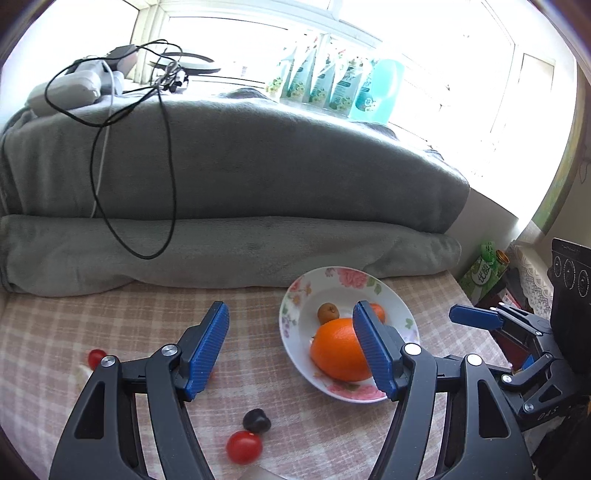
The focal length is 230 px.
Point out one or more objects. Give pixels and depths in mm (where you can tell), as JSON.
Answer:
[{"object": "brown fruit", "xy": [328, 312], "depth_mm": 250}, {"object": "dark fruit", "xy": [257, 421], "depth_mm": 148}, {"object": "bowl", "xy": [292, 295], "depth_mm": 250}, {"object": "red tomato", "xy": [244, 447]}, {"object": "checked cloth", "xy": [148, 318], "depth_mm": 205}, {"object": "big orange", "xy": [334, 353], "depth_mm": 182}]

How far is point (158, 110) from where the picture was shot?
0.532 feet

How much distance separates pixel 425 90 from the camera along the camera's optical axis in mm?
896

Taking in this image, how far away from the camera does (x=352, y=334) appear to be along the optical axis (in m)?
0.188

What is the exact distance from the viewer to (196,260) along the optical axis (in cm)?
22.9

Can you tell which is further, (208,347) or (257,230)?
(257,230)

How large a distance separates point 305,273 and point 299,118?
187 millimetres

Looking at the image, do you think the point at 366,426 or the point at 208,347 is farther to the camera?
the point at 366,426

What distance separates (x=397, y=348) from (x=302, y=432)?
0.166 meters

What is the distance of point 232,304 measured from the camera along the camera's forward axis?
0.256 m

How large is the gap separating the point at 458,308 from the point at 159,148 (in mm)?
331

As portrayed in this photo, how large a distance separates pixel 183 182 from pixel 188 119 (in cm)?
6.9

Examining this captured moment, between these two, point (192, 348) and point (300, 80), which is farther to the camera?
point (300, 80)

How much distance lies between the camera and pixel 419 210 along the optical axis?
1.151 ft

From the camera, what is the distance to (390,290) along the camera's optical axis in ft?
0.954

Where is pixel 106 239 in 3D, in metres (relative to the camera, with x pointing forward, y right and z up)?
(0.192, -0.206, 0.007)

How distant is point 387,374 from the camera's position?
65 millimetres

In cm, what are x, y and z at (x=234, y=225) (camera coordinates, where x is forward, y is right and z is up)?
(25.2, -6.5, 2.3)
